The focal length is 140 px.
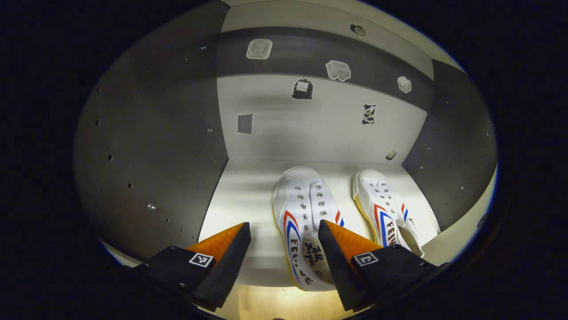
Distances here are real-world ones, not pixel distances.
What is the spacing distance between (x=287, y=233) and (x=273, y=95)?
239mm

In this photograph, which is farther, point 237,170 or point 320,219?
point 237,170

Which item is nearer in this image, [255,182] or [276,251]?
[276,251]

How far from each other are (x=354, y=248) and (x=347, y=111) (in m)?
0.254

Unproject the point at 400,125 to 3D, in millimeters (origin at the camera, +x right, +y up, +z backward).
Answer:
(282, 100, -250)

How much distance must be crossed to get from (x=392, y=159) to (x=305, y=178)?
0.297m

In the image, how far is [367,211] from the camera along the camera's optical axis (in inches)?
7.08

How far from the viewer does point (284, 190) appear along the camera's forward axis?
201 mm

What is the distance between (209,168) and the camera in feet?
0.719

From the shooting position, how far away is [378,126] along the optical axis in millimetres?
258

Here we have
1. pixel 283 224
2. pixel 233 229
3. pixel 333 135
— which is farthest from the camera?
pixel 333 135

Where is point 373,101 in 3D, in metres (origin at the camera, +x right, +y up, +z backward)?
(0.179, 0.136, -0.220)

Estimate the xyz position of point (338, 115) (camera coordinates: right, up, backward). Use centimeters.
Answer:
(10.4, 10.0, -24.6)

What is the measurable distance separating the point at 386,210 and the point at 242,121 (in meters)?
0.306

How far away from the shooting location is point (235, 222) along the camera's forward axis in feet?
0.620

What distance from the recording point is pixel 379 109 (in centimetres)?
23.1

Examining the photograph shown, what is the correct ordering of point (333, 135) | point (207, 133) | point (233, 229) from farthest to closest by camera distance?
point (333, 135), point (207, 133), point (233, 229)

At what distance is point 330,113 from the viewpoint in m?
0.244

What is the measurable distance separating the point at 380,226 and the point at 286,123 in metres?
0.254

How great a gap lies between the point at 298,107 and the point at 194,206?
25.2 centimetres

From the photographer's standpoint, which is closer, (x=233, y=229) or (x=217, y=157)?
(x=233, y=229)

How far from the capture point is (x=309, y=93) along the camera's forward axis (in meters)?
0.220

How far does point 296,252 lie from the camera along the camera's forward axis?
5.01 inches
